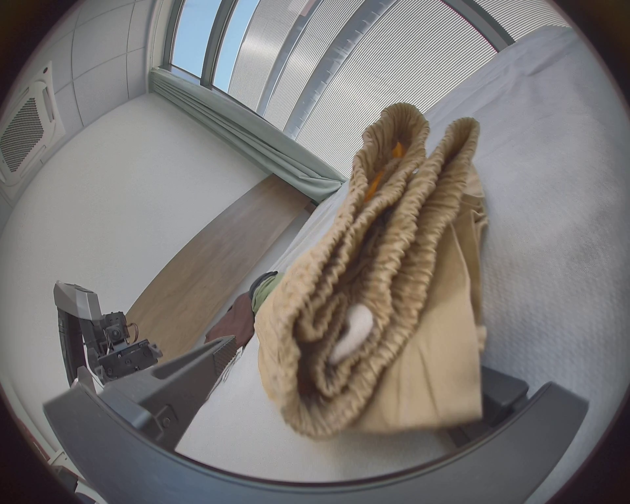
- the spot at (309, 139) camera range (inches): 40.9
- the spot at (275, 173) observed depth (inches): 46.3
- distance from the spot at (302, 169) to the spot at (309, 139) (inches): 8.6
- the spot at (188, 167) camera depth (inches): 40.0
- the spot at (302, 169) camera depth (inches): 44.4
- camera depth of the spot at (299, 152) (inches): 41.8
